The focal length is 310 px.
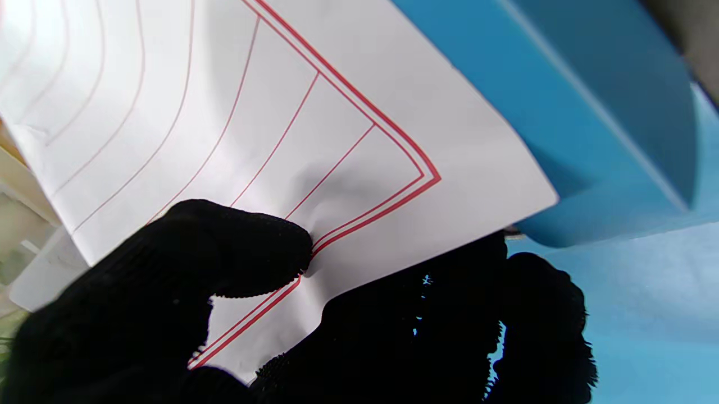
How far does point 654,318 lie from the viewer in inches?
5.84

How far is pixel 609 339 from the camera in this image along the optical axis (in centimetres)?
17.6

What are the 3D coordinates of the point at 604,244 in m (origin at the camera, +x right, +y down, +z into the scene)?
(0.109, 0.013, 0.131)

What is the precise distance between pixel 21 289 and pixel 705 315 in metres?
0.62

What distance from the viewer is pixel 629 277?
0.456ft

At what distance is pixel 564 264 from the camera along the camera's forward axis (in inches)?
6.02

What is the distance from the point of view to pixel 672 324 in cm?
14.5

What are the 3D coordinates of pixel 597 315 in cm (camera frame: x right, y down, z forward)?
(13.5, 5.5, 16.7)

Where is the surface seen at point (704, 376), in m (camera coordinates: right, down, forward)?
(0.191, 0.087, 0.161)

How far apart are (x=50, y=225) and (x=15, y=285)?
85 mm

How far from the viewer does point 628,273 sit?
0.452ft

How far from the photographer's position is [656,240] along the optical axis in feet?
0.39

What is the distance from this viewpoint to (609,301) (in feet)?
0.51

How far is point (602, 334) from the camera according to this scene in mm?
175
